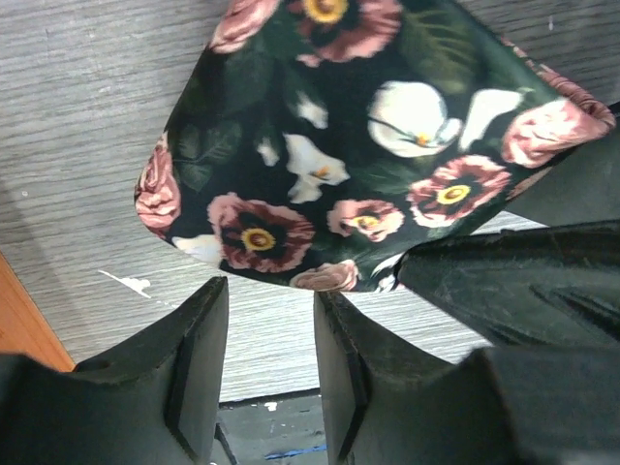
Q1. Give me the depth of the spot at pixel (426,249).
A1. 10.8 centimetres

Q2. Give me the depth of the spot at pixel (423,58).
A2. 7.0 centimetres

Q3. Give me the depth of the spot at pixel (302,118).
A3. 7.7 centimetres

